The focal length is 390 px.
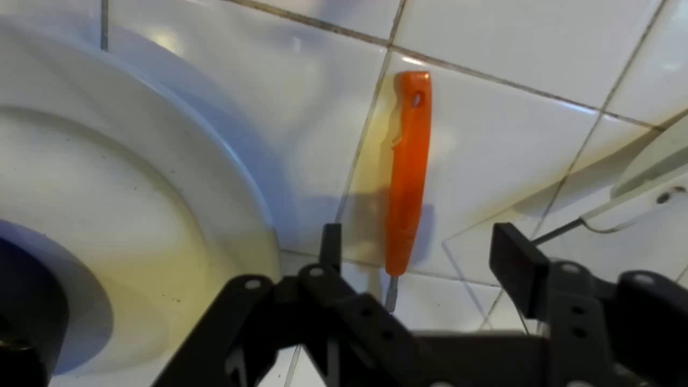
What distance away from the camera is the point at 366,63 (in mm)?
167

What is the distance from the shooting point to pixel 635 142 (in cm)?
19.8

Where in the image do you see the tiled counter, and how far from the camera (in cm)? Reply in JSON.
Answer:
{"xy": [484, 135], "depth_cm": 18.7}

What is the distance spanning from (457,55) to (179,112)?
116mm

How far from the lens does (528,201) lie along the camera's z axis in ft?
0.68

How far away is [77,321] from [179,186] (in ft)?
0.33

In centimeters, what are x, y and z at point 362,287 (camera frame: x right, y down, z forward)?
(0.8, 5.2, 22.2)

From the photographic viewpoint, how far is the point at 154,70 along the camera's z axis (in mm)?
161

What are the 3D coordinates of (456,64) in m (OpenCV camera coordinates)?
(0.047, -0.057, 0.171)

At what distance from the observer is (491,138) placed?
189 millimetres

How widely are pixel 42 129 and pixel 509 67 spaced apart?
19.3cm

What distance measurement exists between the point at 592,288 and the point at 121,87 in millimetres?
167

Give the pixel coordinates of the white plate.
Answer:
(226, 139)

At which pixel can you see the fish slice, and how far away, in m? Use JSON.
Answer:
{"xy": [408, 183], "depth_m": 0.183}

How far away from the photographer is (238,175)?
0.542 feet

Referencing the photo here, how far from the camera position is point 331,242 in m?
0.14

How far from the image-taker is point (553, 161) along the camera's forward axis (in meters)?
0.20

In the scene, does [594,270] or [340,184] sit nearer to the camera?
[340,184]

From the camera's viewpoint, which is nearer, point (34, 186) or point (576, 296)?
point (576, 296)

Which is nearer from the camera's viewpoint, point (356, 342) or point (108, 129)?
point (356, 342)
